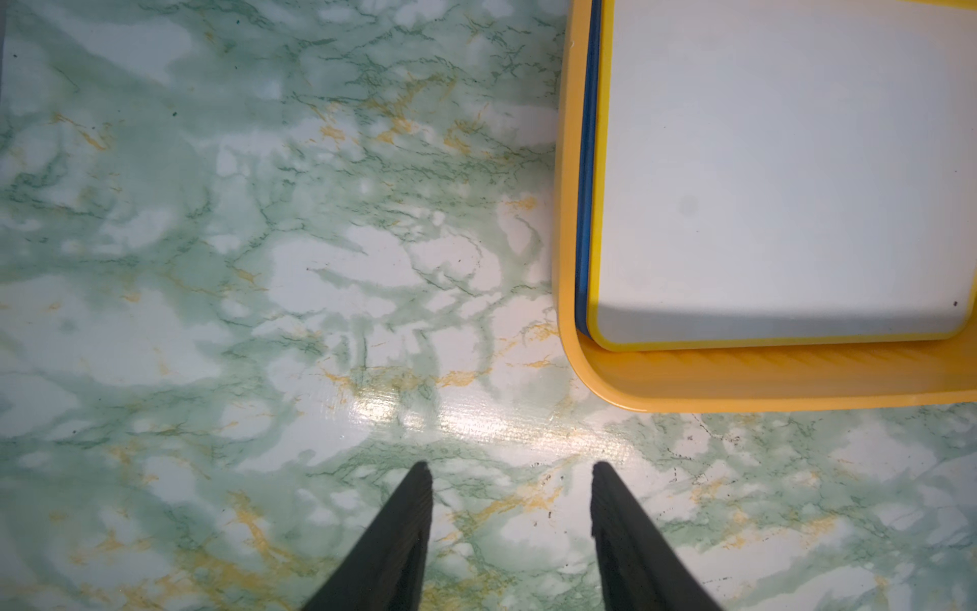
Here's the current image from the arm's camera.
The forward distance from the fingertips along the gripper's pointing direction to the orange box located at (781, 378) is 9.5cm.
For alignment with the orange box located at (781, 378), the direction of travel is right.
